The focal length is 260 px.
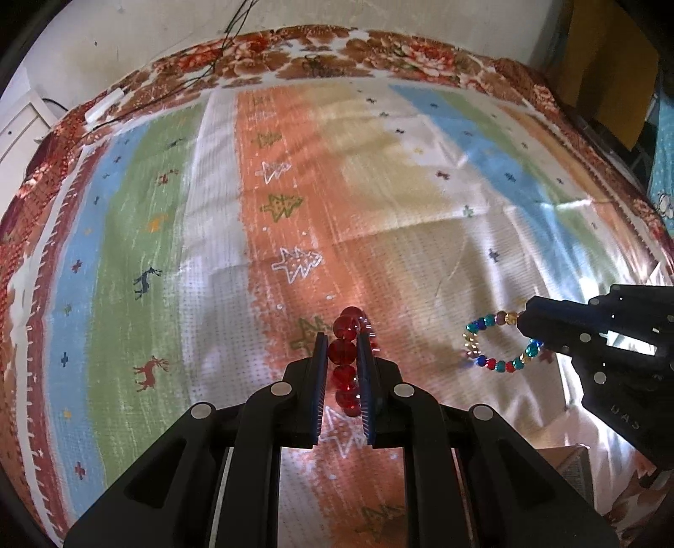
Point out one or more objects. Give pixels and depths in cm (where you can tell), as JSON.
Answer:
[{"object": "striped cloth", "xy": [379, 177], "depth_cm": 26.9}, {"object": "red bead bracelet", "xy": [343, 352]}]

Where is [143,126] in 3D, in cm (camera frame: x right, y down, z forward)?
(-38.8, -29.7, 32.6)

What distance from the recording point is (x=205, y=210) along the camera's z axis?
0.765 ft

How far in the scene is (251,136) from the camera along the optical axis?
29.9cm

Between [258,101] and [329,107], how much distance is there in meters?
0.126

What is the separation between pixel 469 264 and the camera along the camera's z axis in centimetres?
22.2

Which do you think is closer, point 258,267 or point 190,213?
point 258,267

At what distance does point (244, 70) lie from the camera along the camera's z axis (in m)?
0.431

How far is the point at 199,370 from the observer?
6.22 inches

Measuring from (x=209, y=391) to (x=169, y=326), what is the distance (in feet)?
0.206

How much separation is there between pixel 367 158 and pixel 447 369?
0.244 m

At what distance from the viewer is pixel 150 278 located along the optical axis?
188mm

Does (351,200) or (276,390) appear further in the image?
(351,200)

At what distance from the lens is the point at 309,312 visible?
193mm

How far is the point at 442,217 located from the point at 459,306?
9.6 centimetres

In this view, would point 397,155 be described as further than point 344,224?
Yes

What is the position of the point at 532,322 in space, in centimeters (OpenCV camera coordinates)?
(11.0, 2.5, 11.8)

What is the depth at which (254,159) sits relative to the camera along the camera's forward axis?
0.904ft
